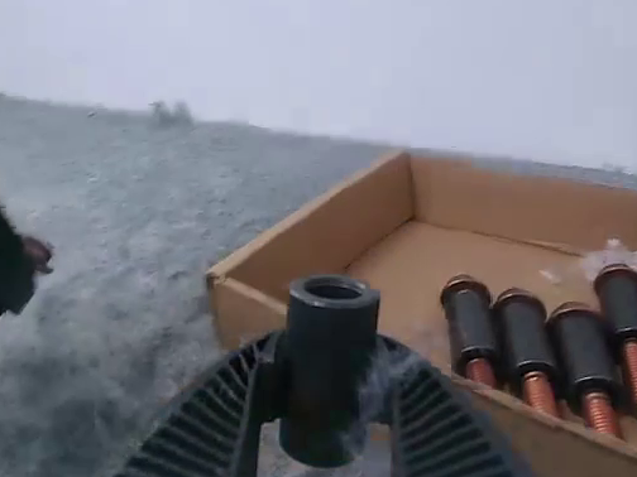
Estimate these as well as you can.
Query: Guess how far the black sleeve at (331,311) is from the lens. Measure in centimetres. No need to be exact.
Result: ~10 centimetres
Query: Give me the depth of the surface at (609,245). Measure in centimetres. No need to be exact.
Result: ~27 centimetres
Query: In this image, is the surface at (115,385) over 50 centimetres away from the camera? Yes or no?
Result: no
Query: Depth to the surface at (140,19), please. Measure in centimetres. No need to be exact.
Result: ~46 centimetres
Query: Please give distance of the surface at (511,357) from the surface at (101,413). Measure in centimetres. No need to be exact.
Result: ~14 centimetres
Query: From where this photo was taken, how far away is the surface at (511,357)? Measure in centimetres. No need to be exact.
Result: ~20 centimetres
